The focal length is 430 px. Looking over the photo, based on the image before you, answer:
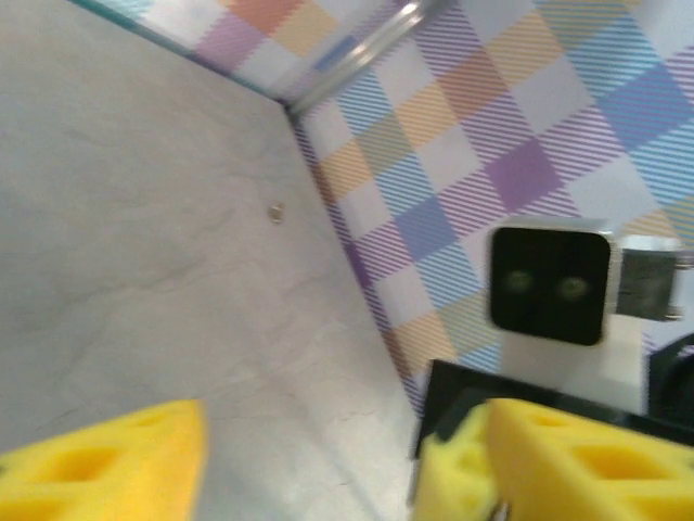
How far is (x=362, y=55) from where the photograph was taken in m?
0.762

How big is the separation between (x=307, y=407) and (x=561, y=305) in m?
0.369

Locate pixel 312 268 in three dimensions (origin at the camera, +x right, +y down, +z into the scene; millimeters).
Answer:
(-40, 9, 614)

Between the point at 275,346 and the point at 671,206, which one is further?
the point at 671,206

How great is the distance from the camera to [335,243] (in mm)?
707

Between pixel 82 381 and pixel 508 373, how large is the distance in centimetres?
28.0

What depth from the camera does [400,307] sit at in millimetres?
759

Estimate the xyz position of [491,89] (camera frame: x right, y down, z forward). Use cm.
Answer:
(24.2, -27.7, 67.9)

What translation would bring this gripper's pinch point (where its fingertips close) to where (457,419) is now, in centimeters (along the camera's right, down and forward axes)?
(3.5, 1.3, 3.8)

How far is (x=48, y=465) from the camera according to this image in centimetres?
6.7

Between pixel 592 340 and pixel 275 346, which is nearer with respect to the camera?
pixel 592 340

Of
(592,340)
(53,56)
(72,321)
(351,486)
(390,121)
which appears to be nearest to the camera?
(592,340)

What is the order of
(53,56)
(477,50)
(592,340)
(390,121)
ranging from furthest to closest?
(390,121), (477,50), (53,56), (592,340)

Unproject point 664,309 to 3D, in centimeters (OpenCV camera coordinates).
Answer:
(10.6, 1.6, 13.8)

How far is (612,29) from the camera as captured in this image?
1.959ft

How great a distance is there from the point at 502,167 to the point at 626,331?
0.578 meters

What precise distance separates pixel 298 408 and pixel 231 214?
24.1cm

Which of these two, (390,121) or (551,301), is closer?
(551,301)

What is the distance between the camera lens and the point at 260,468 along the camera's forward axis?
15.06 inches

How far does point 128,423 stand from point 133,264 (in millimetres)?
328

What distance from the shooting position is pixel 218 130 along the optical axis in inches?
22.75

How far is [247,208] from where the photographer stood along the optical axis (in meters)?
0.551

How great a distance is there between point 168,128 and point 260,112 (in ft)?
0.789

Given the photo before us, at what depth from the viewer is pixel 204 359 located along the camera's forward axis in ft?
1.271

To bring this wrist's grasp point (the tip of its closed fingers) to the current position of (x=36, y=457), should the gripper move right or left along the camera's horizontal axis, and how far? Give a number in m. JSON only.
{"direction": "left", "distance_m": 0.049}

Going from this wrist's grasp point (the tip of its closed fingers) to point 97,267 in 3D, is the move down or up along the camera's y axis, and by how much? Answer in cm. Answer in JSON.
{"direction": "up", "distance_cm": 3.1}

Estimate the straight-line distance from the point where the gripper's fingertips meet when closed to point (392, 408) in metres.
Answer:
0.555
